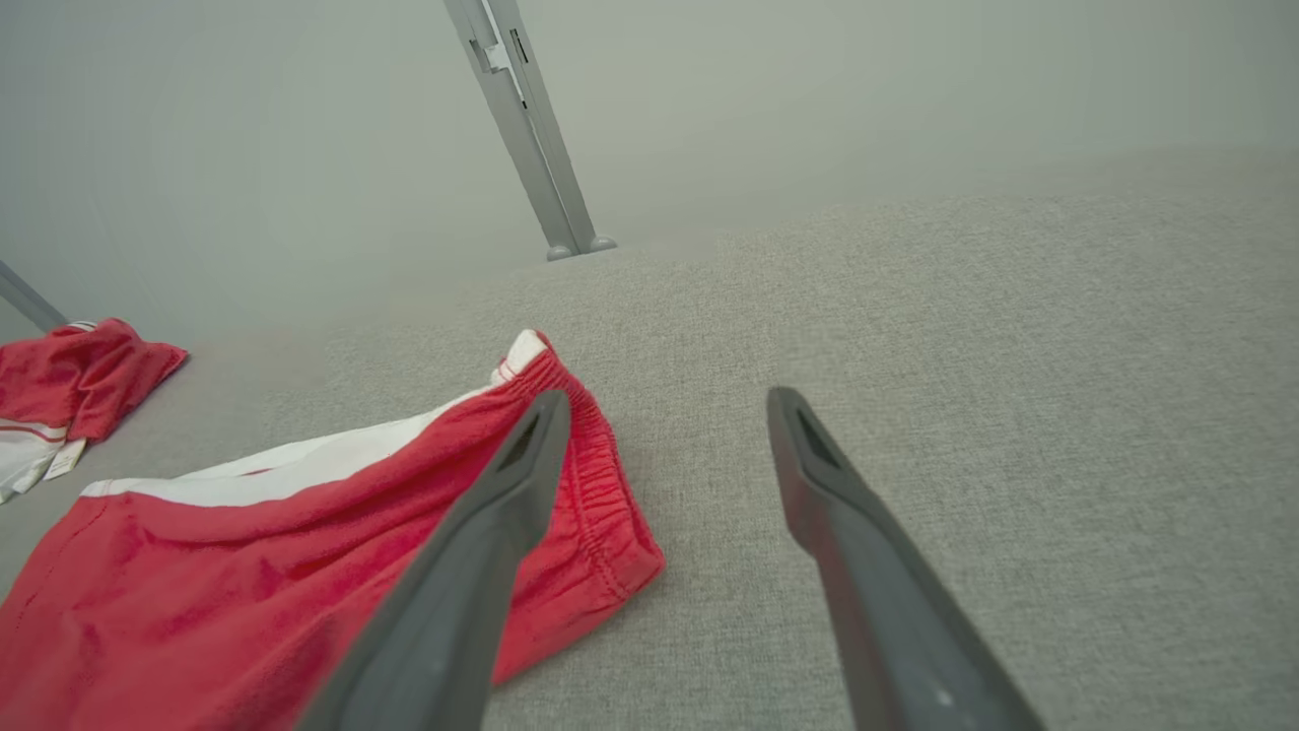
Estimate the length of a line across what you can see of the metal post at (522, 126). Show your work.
Real size ≈ 7.2 cm
Edges: (501, 135), (553, 114)
Size in the image = √((553 - 501)² + (135 - 114)²) = 56 px
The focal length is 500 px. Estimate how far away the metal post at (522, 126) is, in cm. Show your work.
Distance = focal length × real size / size in the image = 500 × 7.2 / 56 = 64.3 cm
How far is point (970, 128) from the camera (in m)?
0.590
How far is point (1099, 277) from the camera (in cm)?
23.8
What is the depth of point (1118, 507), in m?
0.159
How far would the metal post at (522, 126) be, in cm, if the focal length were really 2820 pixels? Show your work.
Distance = focal length × real size / size in the image = 2820 × 7.2 / 56 = 362.6 cm
